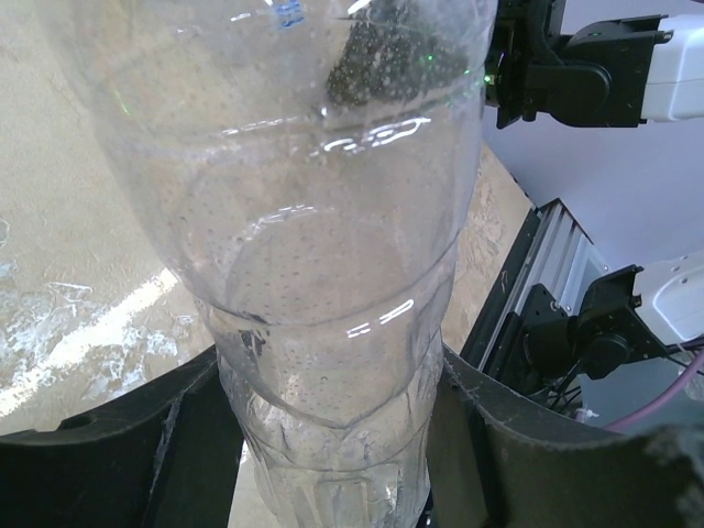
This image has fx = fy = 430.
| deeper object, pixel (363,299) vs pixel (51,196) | pixel (51,196) |
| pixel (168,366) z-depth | 287 millimeters |
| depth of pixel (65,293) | 268 millimeters |
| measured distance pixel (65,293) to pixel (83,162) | 97 millimeters |
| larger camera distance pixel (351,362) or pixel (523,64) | pixel (523,64) |
